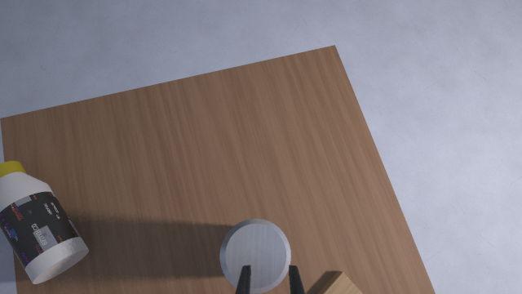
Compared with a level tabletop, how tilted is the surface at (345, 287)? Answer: Roughly 0 degrees
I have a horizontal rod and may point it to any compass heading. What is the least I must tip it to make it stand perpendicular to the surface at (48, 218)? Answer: Roughly 45 degrees
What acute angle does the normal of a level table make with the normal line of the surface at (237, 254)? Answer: Roughly 0 degrees
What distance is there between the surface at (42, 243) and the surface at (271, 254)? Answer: Roughly 8.7 inches
